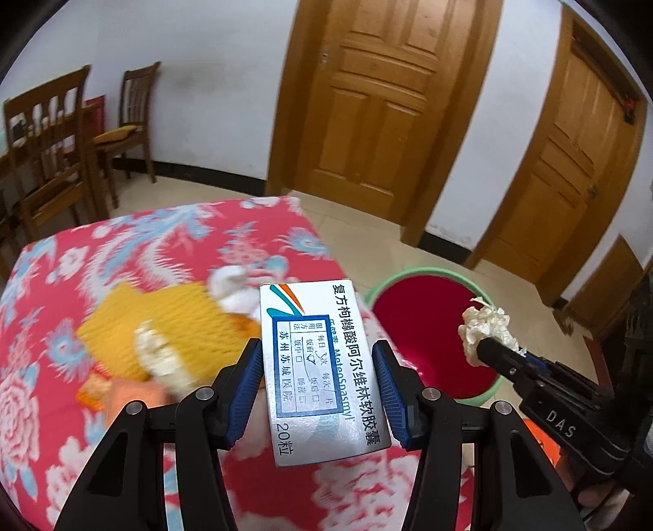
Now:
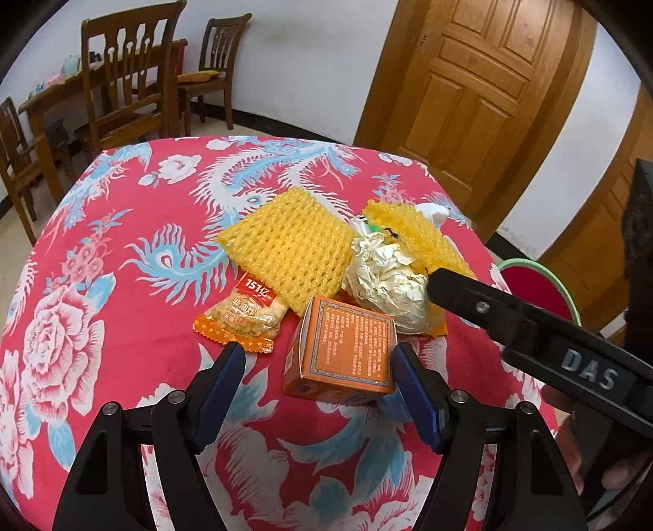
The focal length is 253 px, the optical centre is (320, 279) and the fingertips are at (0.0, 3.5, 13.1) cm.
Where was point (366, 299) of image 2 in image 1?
[150, 373]
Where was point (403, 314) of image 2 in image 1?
[171, 383]
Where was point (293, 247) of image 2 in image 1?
[116, 336]
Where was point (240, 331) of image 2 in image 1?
[98, 399]
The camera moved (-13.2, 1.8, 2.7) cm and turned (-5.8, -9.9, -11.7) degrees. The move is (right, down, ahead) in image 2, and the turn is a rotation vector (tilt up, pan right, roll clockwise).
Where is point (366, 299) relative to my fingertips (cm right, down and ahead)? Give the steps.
Match in image 1: (150, 373)
Lens distortion: too large to triangulate
Depth by eye ≈ 14.1 cm
Right of the camera = (x - centre x) × depth / focal length = (366 - 320) × 14.1 / 253 = 2.6 cm
Down from the camera = (y - centre y) × depth / focal length = (299 - 279) × 14.1 / 253 = 1.1 cm
Offset = (right, down, depth) - fingertips = (2.6, 1.1, 14.1) - (0.0, 3.5, 13.1) = (2.6, -2.4, 1.0) cm
Between the fingers? no
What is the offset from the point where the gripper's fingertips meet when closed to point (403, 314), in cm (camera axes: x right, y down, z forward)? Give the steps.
Match in image 1: (171, 383)
Lens distortion: too large to triangulate
Depth by eye ≈ 13.3 cm
Right of the camera ≈ 4.6 cm
Down from the camera ≈ 1.9 cm
Offset = (right, down, depth) - fingertips = (4.6, 1.9, 13.3) - (0.0, 3.5, 13.1) = (4.6, -1.6, 0.2) cm
Between the fingers? maybe
